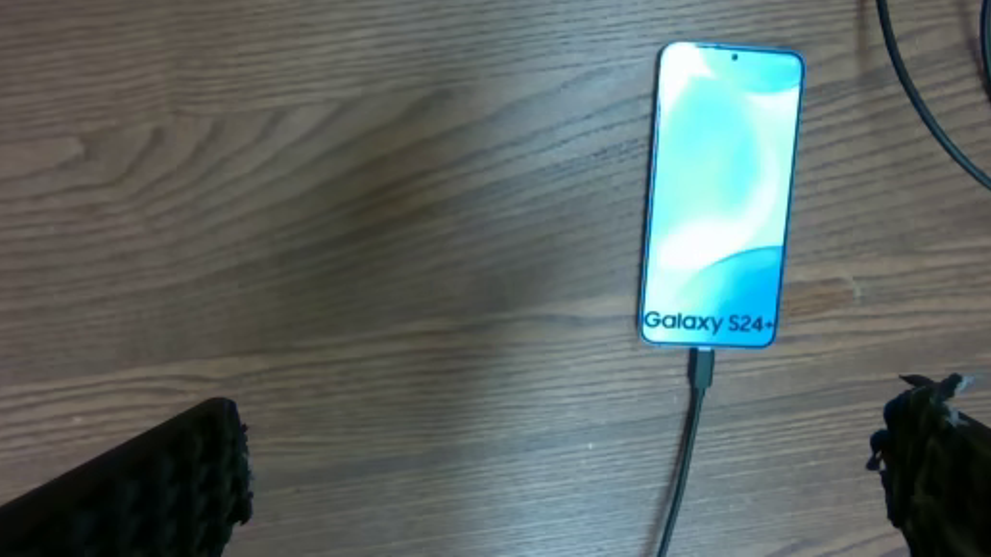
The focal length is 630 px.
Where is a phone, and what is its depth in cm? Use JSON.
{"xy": [721, 193], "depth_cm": 32.6}
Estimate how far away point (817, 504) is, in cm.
36.1
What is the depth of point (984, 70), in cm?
33.4
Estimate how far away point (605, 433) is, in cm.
34.7
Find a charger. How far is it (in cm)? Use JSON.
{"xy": [698, 375], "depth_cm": 34.0}
